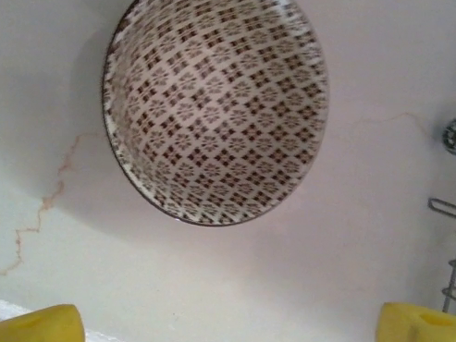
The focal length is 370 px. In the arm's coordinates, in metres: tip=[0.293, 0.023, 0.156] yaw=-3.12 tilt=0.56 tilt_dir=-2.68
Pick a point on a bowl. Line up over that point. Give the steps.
Bowl: pixel (215, 81)
Spot straight below the gripper: (111, 203)
Gap right in the image ≈ 0.062 m
Gap up in the image ≈ 0.068 m
Image right, in the arm's axes = (cos(yaw), sin(yaw)) = (cos(-3.12), sin(-3.12)) = (-1.000, -0.022)
Image up, in the arm's axes = (-sin(yaw), cos(yaw)) = (0.022, -1.000)
Move = gap right * image right + gap up * image up = 0.062 * (-1.000, -0.022) + 0.068 * (0.022, -1.000) = (-0.061, -0.069) m
Goal = tip + move = (0.293, 0.023) + (-0.061, -0.069) = (0.232, -0.046) m
Distance to move = sqrt((-0.061)^2 + (-0.069)^2) = 0.092 m
Lined up before the move (within 0.02 m)? 0.092 >= 0.02, so no
